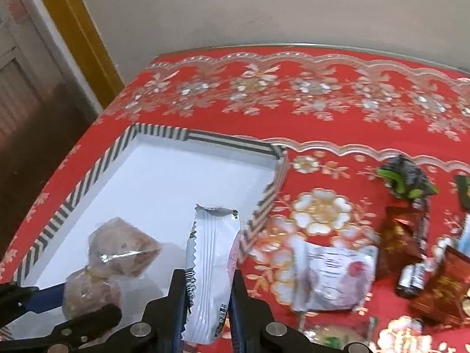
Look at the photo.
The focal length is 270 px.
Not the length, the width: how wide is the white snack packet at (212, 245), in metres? 0.018 metres
